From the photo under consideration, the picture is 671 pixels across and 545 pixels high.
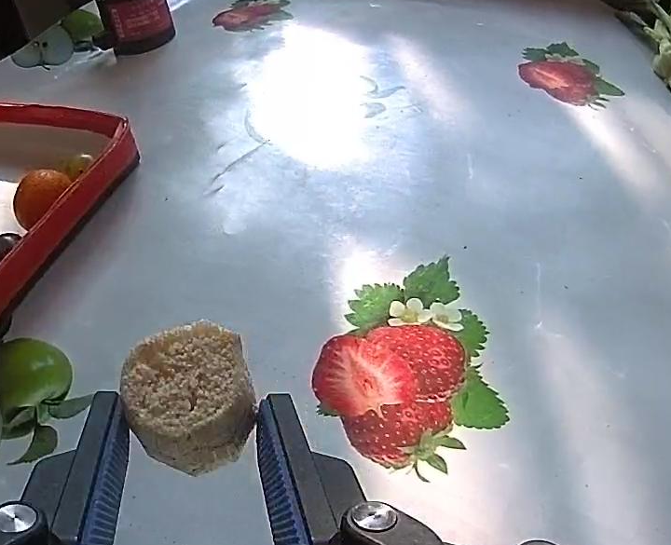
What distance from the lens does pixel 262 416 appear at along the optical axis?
0.373 ft

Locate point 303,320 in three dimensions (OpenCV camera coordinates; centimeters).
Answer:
(-1.3, 1.9, 23.3)

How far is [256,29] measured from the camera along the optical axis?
43.8 centimetres

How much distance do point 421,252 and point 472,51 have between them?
0.670 feet

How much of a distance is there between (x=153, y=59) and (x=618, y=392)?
0.397 m

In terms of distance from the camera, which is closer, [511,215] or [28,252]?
[28,252]

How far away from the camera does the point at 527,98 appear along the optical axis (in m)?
0.337

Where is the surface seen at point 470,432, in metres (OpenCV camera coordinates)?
(0.050, 0.055, 0.195)

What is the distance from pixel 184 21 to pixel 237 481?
421mm

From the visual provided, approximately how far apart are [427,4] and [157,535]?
17.36 inches

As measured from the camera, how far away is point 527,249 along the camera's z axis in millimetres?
252

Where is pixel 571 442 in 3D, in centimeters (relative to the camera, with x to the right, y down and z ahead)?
(8.8, 5.9, 18.9)

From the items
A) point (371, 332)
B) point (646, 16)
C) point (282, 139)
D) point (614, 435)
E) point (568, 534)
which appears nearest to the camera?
point (568, 534)

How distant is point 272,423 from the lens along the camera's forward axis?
0.110m

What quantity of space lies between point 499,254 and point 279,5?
0.335 meters

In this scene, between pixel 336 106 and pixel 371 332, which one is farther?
pixel 336 106

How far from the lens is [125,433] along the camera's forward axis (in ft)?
0.358

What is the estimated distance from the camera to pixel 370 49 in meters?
0.392

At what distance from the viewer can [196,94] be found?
0.369 meters

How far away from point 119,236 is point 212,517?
0.158 m

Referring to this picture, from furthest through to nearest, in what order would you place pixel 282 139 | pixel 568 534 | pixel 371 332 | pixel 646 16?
pixel 646 16 > pixel 282 139 > pixel 371 332 > pixel 568 534

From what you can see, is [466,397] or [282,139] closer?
[466,397]

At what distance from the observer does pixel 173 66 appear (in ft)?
1.332
